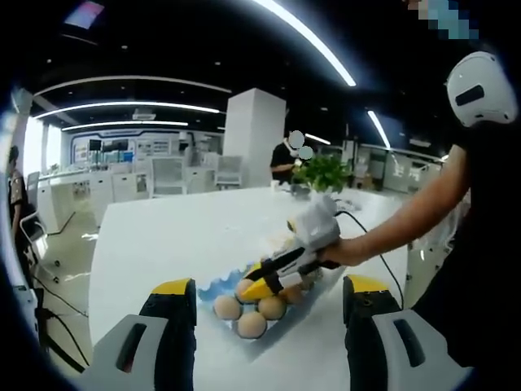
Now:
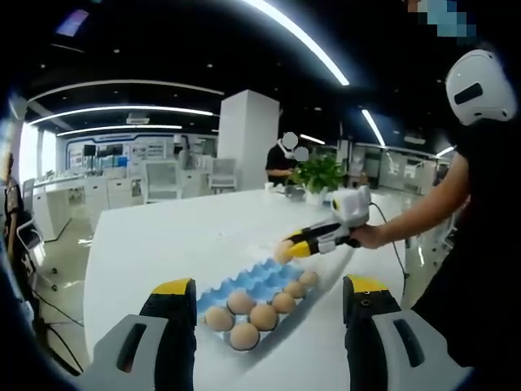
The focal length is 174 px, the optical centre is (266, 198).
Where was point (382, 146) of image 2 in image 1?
[387, 147]
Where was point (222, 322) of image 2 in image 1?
[230, 312]
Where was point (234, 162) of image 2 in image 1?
[239, 160]
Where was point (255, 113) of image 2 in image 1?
[261, 112]
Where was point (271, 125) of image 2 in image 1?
[277, 123]
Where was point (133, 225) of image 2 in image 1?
[139, 218]
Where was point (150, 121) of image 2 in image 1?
[156, 117]
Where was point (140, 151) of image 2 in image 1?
[145, 146]
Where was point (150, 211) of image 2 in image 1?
[155, 206]
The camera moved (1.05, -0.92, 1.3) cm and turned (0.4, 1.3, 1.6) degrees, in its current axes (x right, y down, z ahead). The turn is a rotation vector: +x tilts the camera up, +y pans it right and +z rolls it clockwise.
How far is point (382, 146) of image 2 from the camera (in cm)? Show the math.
In image 1: (387, 147)
Lens distortion: too large to triangulate
Estimated depth ≈ 505.1 cm
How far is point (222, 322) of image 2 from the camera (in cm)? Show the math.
In image 1: (230, 312)
Lens distortion: too large to triangulate
Estimated depth ≈ 20.0 cm
